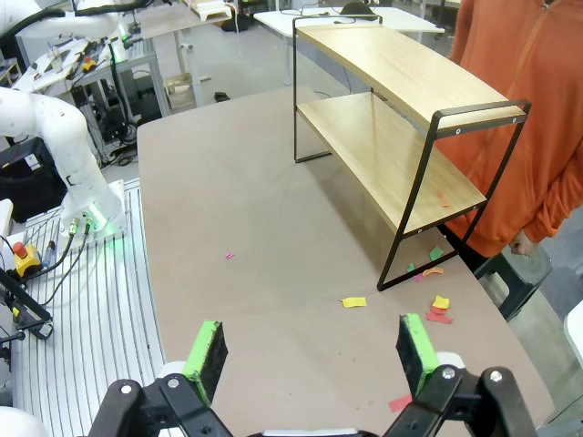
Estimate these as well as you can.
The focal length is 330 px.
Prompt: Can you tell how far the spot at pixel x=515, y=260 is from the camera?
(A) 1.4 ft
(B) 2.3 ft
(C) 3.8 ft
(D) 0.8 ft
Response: (C) 3.8 ft

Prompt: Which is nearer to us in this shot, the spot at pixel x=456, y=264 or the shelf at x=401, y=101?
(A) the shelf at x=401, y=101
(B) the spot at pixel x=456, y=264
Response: (A) the shelf at x=401, y=101

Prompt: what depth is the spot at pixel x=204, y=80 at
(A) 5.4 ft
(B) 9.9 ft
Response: (B) 9.9 ft

